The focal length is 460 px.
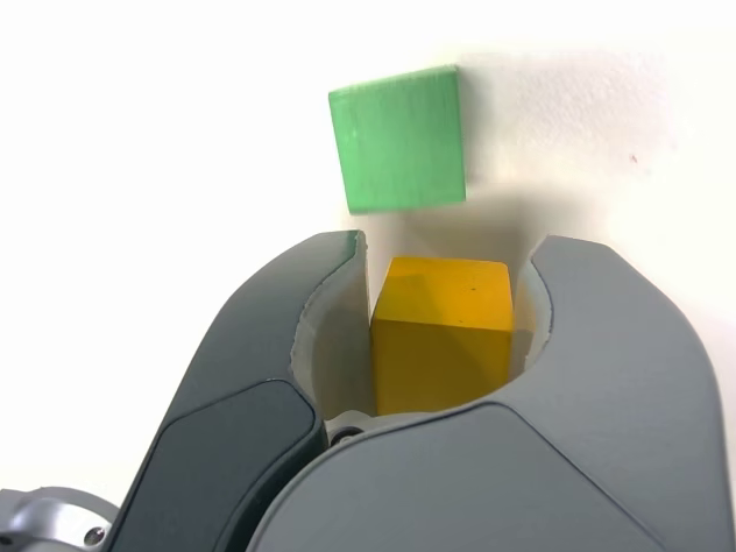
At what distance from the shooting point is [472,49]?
0.161 metres

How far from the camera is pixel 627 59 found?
15.6 cm

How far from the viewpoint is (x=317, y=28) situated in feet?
0.541

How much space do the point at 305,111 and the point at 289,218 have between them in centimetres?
4.6

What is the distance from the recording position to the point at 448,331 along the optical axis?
119mm

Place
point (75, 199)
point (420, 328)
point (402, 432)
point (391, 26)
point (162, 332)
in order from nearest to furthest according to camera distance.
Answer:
point (402, 432) < point (420, 328) < point (391, 26) < point (75, 199) < point (162, 332)

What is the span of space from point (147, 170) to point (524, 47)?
0.531 ft

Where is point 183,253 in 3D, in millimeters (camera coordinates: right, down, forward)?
(-89, -11, 217)

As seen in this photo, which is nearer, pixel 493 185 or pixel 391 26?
pixel 391 26

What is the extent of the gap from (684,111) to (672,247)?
5.3 centimetres

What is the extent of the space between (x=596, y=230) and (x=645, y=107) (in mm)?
48

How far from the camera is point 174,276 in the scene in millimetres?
224

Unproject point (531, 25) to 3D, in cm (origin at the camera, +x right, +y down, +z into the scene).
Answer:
(5.6, -8.6, 15.5)

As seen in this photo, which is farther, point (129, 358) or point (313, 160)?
point (129, 358)

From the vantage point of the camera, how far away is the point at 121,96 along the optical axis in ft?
0.611

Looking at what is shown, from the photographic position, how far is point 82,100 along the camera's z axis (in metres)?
0.189

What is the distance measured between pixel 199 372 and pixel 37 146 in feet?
0.615

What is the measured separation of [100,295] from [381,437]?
0.226m

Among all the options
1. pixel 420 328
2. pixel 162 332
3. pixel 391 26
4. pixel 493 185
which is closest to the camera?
pixel 420 328

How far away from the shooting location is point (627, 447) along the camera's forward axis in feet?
0.184

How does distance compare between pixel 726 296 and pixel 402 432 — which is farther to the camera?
pixel 726 296

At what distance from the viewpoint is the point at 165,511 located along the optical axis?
0.194ft

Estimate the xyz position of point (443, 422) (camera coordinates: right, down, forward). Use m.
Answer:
(0.010, 0.020, 0.062)
